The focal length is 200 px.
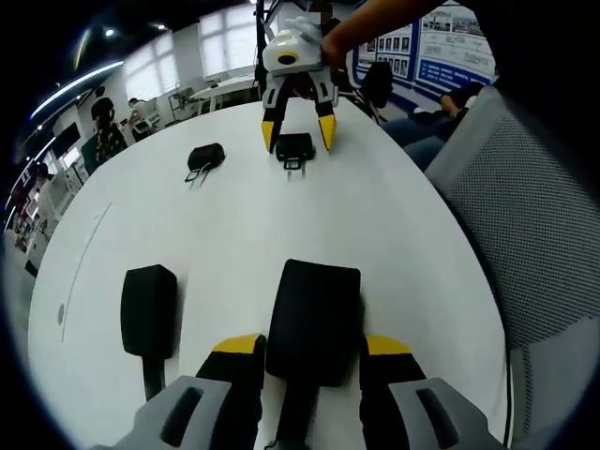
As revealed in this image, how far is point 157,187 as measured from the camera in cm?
24.2

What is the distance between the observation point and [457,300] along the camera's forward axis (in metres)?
0.128

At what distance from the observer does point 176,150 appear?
0.328 m

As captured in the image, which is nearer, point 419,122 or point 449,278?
point 449,278

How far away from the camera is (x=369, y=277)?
0.148m

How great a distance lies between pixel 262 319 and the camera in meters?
0.130

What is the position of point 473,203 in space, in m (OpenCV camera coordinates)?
(0.210, -0.046, 0.185)

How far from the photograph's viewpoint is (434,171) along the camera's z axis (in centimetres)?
23.6

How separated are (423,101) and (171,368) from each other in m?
2.319

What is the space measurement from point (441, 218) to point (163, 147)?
587mm

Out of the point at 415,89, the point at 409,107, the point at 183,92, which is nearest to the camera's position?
the point at 415,89

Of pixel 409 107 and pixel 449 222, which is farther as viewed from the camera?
pixel 409 107

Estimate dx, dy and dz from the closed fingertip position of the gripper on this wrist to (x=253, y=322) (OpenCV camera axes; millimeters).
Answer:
(-43, 0, 13)

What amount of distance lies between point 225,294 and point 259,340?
0.060m

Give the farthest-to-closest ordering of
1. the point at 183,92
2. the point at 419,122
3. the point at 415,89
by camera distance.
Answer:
the point at 183,92
the point at 415,89
the point at 419,122

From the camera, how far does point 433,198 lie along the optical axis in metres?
0.205

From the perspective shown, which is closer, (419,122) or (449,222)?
(449,222)

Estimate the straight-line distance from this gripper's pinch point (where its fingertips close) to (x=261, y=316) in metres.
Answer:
0.041

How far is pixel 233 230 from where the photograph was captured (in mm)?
180

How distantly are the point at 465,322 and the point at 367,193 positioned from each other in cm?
16.5

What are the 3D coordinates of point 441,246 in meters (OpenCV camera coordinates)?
(0.129, 0.006, 0.163)

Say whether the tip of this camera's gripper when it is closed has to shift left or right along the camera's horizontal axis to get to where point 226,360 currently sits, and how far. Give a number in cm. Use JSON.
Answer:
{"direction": "left", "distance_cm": 4.1}

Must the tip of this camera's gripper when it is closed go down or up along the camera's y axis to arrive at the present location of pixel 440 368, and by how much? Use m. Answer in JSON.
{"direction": "down", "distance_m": 0.035}

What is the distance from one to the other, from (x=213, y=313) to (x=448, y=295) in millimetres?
191

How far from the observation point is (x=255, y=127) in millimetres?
349

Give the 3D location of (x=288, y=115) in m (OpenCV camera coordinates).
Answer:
(-0.048, -0.283, 0.385)

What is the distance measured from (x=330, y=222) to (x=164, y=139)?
0.576 m
